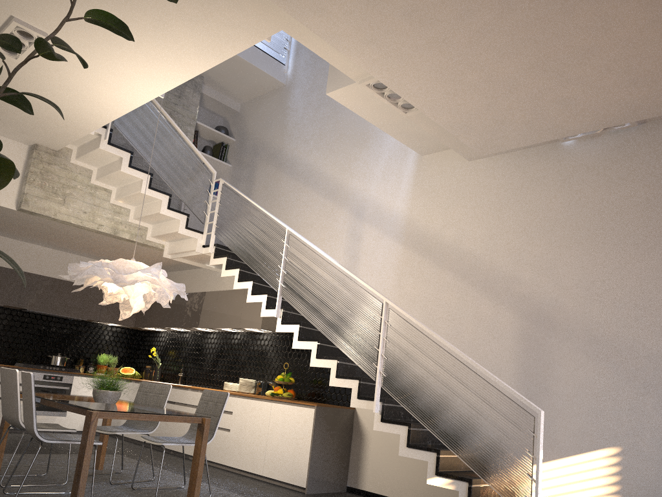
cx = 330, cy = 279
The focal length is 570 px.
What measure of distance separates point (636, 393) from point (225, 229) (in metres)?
4.84

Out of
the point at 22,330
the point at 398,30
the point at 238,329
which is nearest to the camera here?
the point at 398,30

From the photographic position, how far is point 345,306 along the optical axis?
18.0ft

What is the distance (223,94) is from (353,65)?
203 inches

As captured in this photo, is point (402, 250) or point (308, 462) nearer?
point (308, 462)

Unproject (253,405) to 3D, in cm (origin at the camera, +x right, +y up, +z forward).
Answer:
(-89, -144, 659)

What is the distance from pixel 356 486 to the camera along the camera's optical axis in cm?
610

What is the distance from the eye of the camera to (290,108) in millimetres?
8408

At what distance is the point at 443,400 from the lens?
178 inches

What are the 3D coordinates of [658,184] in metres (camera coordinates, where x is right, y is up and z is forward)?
(2.67, 0.78, 4.67)

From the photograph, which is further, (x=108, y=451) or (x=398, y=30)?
(x=108, y=451)

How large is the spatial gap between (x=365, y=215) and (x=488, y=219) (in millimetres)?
1660

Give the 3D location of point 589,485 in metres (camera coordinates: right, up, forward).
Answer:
(2.05, -1.62, 4.53)

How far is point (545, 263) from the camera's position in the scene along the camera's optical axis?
5.18 metres

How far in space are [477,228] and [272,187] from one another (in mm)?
3531

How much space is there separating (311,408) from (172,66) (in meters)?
3.52

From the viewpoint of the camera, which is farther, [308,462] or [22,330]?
[22,330]

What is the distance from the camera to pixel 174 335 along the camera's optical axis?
9.20 m

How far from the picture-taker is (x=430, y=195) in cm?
627

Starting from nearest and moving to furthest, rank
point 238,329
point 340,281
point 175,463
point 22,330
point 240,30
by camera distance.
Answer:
1. point 240,30
2. point 340,281
3. point 175,463
4. point 238,329
5. point 22,330

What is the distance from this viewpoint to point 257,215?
678 cm

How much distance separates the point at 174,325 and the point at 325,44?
217 inches

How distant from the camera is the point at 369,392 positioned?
527 cm
